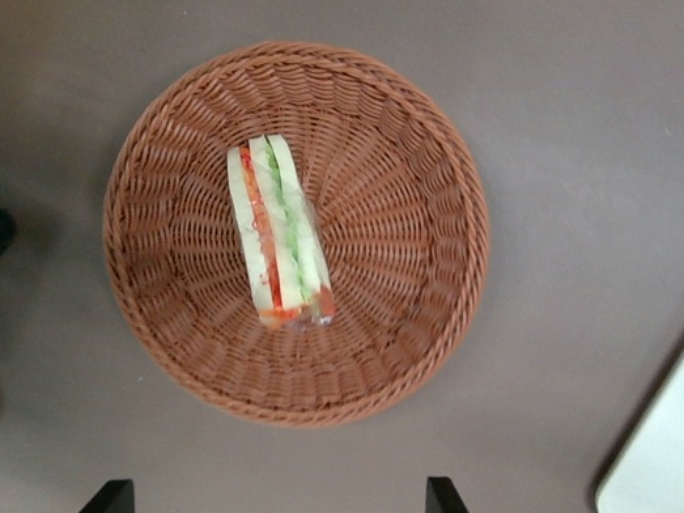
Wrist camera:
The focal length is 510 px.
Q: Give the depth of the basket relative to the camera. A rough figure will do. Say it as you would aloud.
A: forty-three centimetres
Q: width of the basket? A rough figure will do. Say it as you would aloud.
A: twenty-nine centimetres
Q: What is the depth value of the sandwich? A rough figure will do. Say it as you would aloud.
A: thirty-four centimetres
